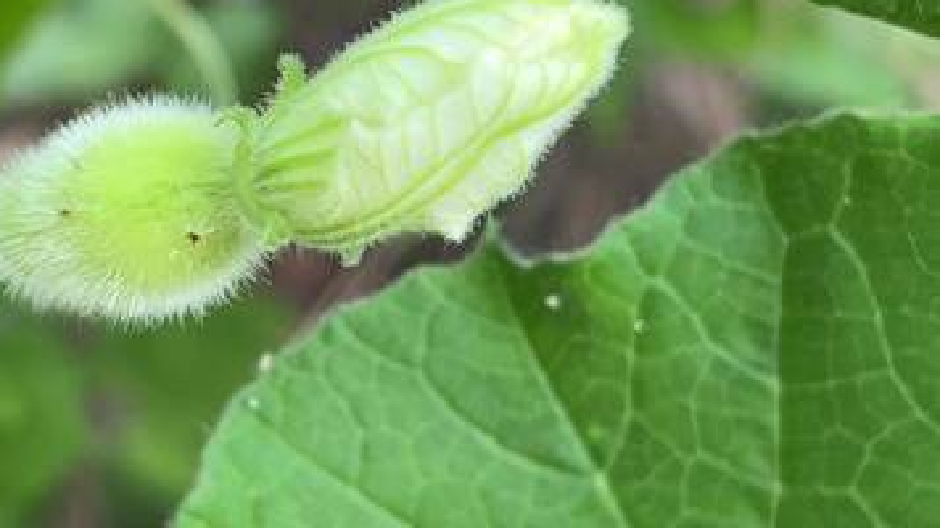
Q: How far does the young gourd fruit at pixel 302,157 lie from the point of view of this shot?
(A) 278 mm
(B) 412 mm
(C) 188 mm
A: A
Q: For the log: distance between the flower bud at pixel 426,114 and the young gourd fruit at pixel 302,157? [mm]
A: 14 mm
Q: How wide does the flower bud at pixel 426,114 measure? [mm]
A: 19 mm
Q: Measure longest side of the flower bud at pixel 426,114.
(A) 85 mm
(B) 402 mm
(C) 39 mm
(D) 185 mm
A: C
